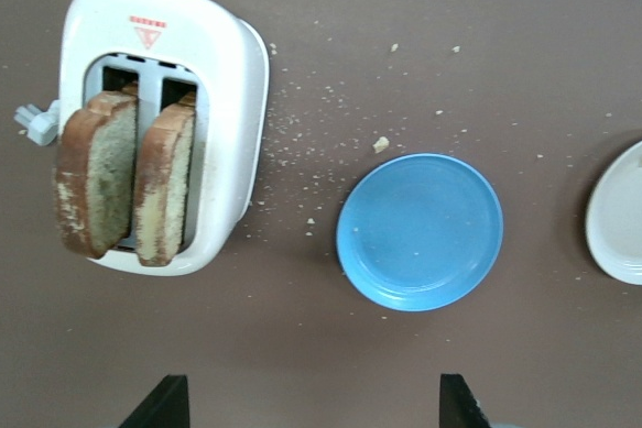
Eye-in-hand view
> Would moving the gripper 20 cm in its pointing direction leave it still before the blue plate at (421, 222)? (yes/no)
yes
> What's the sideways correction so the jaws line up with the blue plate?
10.5 cm to the right
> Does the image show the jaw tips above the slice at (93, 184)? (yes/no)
no
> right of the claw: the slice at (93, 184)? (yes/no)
no
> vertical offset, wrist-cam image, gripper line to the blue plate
3.1 cm up
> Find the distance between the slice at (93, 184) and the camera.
26.6 cm
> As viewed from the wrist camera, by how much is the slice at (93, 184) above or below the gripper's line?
7.7 cm up
